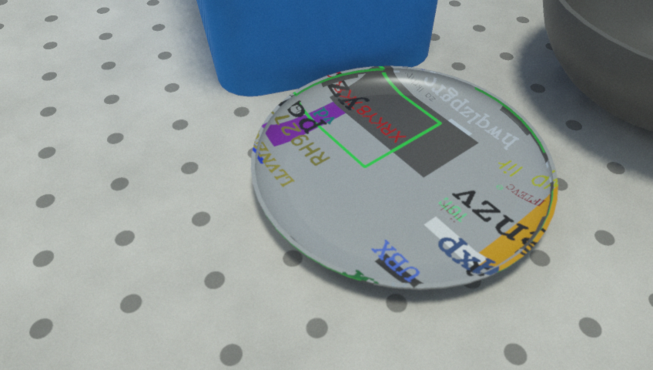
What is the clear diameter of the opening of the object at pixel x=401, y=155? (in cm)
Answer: 14.6cm
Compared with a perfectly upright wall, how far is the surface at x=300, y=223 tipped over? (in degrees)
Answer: 74 degrees
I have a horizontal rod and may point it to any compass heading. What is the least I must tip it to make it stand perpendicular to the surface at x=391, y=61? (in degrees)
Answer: 0 degrees
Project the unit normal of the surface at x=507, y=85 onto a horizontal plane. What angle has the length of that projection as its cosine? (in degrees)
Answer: 90 degrees
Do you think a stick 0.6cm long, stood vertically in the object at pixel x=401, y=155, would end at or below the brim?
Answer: Yes
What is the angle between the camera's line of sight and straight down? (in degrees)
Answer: 41 degrees
